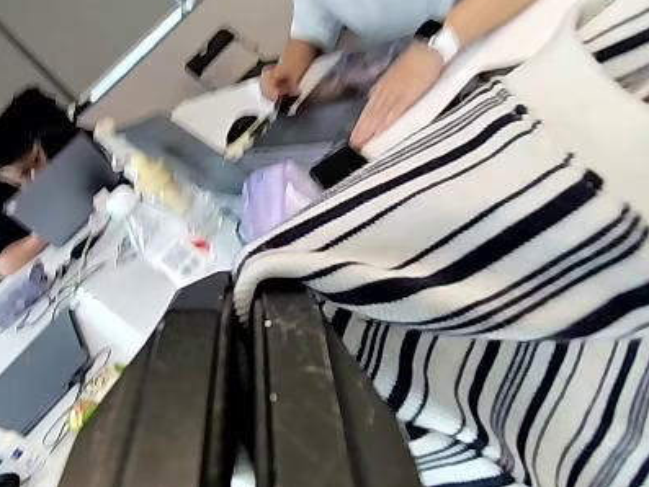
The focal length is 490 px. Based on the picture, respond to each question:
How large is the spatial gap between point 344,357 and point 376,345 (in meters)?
0.041

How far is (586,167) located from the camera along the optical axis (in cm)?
10.8

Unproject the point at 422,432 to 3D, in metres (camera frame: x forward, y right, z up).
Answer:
(0.115, 0.022, -0.043)

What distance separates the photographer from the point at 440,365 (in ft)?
0.369

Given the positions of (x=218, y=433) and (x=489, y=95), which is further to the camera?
(x=489, y=95)

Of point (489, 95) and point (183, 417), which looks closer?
point (183, 417)

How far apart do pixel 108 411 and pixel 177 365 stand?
0.033 feet

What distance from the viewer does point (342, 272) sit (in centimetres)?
8.6

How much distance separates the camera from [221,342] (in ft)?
0.226

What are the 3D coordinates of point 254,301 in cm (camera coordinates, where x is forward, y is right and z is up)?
(8.2, -1.2, -1.0)

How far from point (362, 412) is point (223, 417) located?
0.057 ft

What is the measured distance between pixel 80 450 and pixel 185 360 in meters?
0.017

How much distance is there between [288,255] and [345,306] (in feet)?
0.047

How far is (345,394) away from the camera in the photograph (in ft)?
0.209

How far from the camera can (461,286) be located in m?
0.098

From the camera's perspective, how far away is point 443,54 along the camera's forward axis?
31.07 inches

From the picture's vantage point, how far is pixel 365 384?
0.066 m

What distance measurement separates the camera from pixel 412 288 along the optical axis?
88 mm

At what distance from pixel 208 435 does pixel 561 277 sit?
0.076 metres

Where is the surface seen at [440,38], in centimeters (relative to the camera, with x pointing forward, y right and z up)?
(78.8, 17.1, 30.8)
